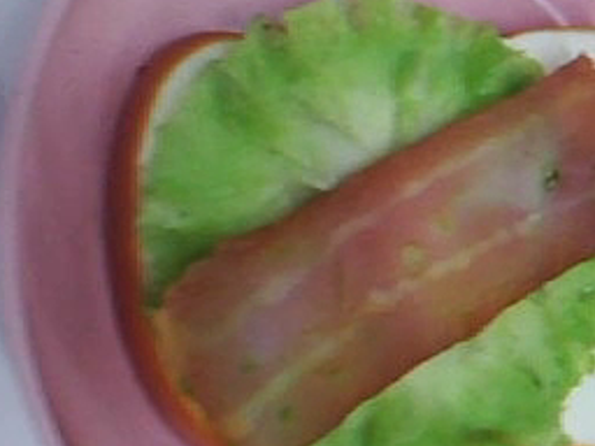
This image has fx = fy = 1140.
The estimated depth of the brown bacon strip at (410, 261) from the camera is 0.248 m.
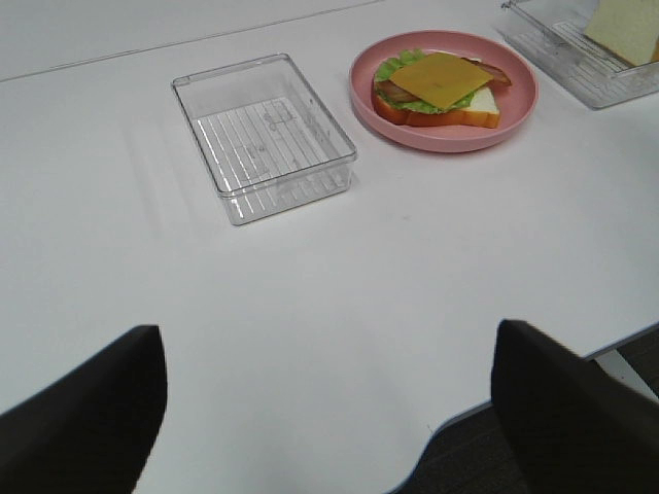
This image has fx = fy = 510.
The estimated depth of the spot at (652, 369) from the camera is 1.140 m.
